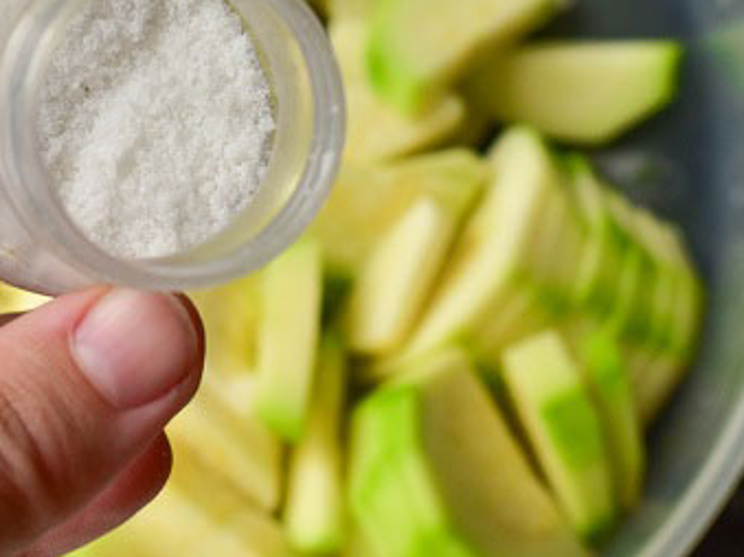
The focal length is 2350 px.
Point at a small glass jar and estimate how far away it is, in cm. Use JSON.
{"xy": [1, 82], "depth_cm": 25.5}
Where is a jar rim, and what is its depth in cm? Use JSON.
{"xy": [27, 130], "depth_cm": 25.2}
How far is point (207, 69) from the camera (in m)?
0.266
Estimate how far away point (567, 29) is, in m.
0.412
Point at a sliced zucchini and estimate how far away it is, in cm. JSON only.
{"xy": [442, 514], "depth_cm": 34.5}
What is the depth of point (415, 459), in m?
0.347
